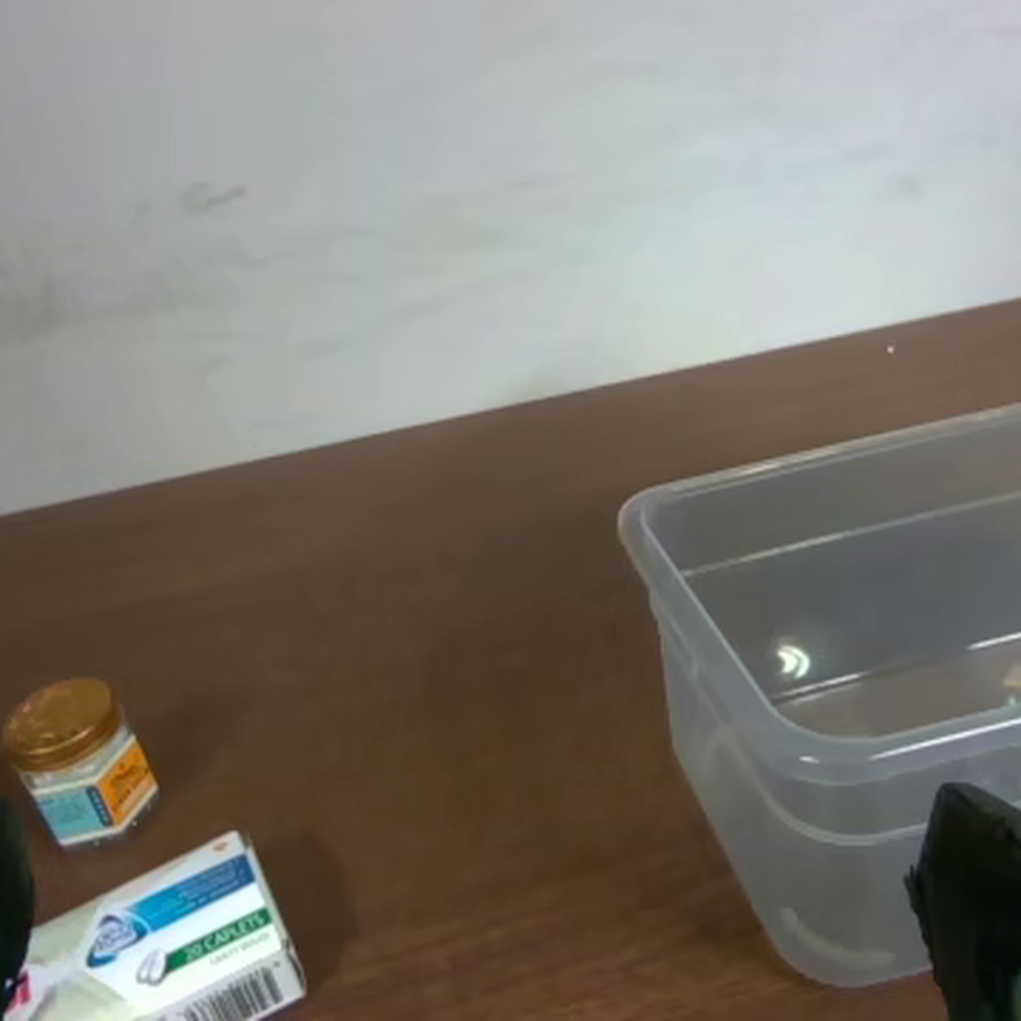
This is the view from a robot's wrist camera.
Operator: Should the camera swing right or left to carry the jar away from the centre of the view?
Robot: right
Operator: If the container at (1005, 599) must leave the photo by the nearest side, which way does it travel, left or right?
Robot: right
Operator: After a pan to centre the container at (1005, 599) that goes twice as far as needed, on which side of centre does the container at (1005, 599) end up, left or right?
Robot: left
